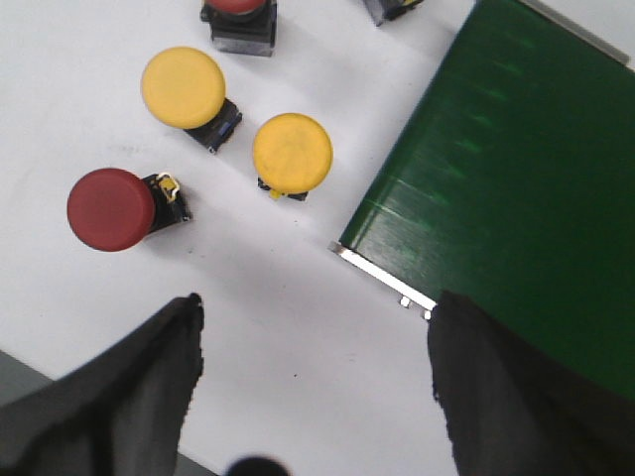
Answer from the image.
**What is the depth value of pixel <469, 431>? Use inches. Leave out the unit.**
3.9

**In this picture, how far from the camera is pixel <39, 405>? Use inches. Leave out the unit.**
2.7

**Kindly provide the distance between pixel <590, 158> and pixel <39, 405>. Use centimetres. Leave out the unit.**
25.2

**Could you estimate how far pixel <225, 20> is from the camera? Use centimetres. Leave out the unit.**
26.3

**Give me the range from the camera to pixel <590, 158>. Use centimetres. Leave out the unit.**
24.3

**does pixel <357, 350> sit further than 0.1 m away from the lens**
Yep.

